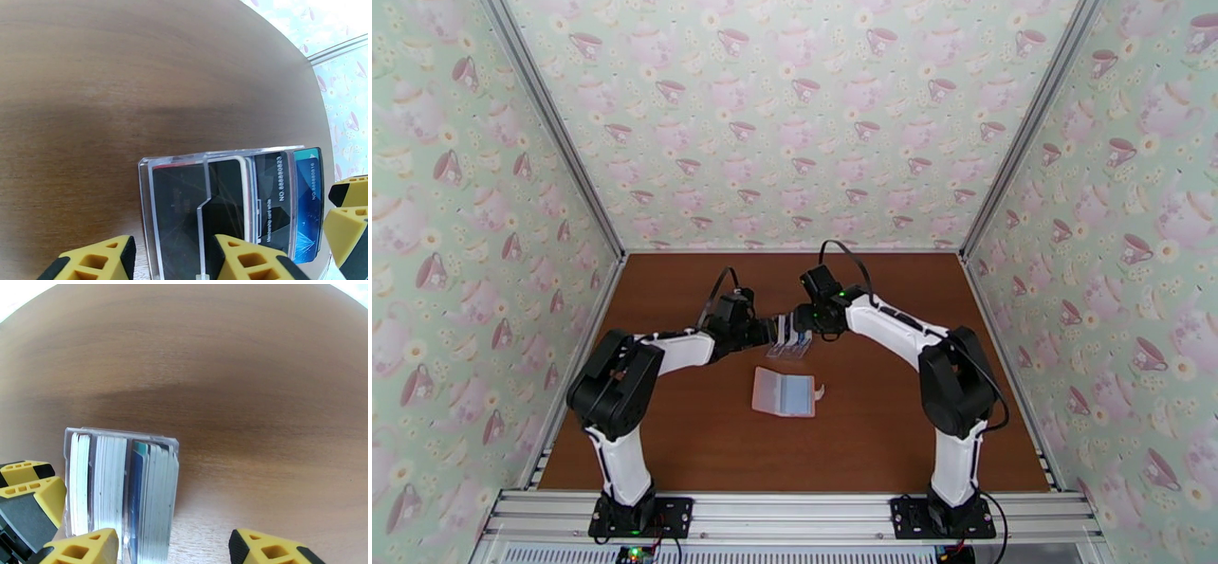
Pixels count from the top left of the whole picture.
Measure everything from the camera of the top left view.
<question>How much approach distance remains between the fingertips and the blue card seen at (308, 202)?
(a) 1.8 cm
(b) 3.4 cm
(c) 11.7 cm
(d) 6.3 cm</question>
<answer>a</answer>
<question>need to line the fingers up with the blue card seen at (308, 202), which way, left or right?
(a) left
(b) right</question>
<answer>b</answer>
